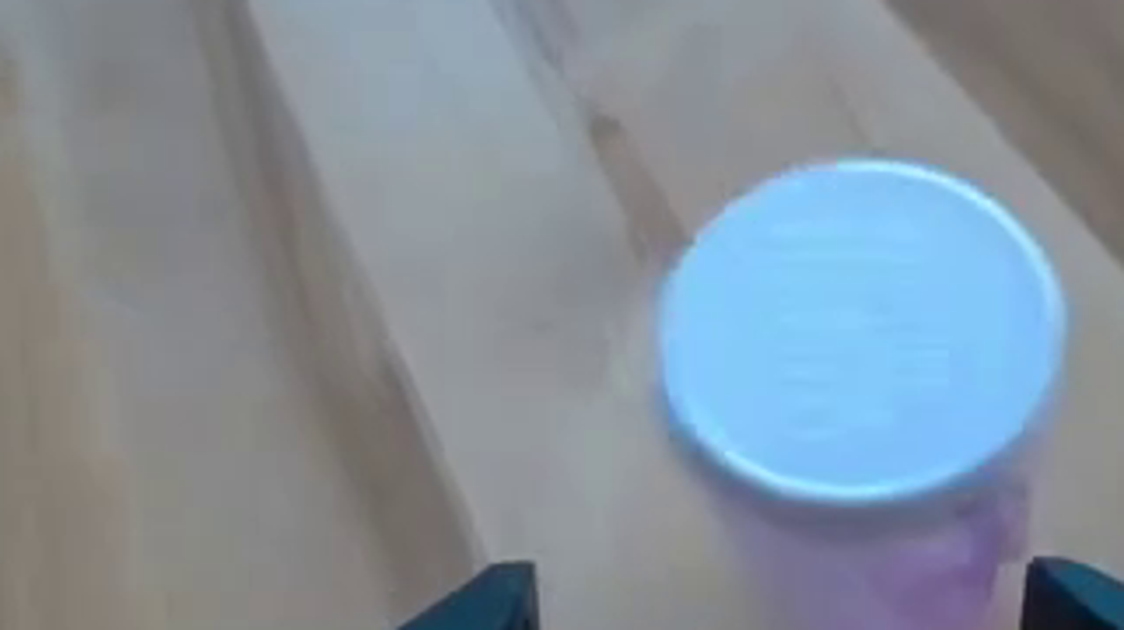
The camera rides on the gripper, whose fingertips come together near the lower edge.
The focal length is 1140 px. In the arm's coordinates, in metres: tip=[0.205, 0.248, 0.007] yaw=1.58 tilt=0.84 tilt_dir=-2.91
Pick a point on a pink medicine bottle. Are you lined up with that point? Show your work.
Pink medicine bottle: pixel (863, 411)
Spot straight below the gripper: (801, 605)
Offset right in the picture ≈ 0.011 m
Offset up in the picture ≈ 0.000 m
Picture right, in the arm's axes = (cos(yaw), sin(yaw)) = (cos(1.58), sin(1.58)) = (-0.009, 1.000)
Picture up, in the arm's axes = (-sin(yaw), cos(yaw)) = (-1.000, -0.009)
Move = offset right × picture right + offset up × picture up = 0.011 × (-0.009, 1.000) + 0.000 × (-1.000, -0.009) = (0.000, 0.011) m
Goal = tip + move = (0.205, 0.248) + (0.000, 0.011) = (0.205, 0.259) m
Length of the move = √(0.000² + 0.011²) = 0.011 m
Lined up (within 0.02 m)? 0.011 < 0.02, so yes
